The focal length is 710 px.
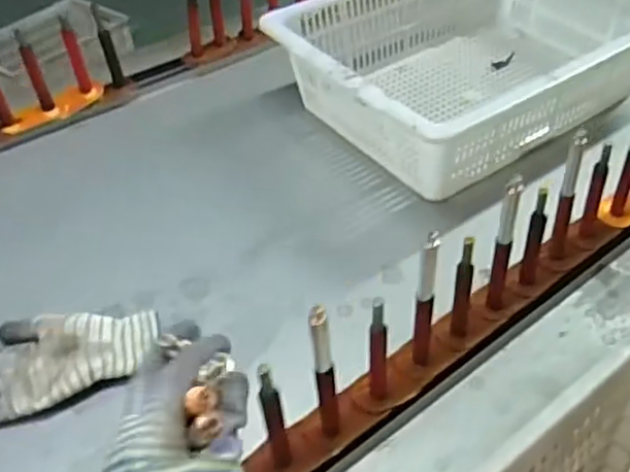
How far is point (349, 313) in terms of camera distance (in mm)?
761

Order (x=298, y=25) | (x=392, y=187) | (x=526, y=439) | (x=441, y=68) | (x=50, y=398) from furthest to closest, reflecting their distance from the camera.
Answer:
(x=441, y=68)
(x=298, y=25)
(x=392, y=187)
(x=50, y=398)
(x=526, y=439)

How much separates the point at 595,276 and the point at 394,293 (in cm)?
23.0

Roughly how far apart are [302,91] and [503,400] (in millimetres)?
566

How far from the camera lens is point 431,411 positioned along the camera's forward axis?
0.658 m

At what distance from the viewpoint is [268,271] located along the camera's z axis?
80.8cm

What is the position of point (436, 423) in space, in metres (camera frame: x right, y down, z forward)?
(0.113, 0.173, 0.651)

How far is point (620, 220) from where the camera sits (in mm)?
802

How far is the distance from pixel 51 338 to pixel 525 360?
18.38 inches

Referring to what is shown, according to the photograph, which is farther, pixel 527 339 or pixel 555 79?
pixel 555 79

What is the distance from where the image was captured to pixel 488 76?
1087 millimetres

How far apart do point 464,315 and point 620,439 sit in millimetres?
212

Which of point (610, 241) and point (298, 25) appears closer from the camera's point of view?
point (610, 241)

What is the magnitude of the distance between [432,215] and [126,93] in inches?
19.84

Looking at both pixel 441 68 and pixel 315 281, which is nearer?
pixel 315 281

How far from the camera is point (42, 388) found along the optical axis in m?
0.700

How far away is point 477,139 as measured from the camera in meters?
0.840

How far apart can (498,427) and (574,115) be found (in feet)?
1.660

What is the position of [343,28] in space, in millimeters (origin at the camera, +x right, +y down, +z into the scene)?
(44, -314, 1069)

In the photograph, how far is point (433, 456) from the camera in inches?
24.89

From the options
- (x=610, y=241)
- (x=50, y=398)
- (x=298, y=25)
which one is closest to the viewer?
(x=50, y=398)

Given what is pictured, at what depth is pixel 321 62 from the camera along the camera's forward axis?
2.845 ft

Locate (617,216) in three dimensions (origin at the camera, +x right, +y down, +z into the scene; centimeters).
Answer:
(35.7, -2.2, 80.2)
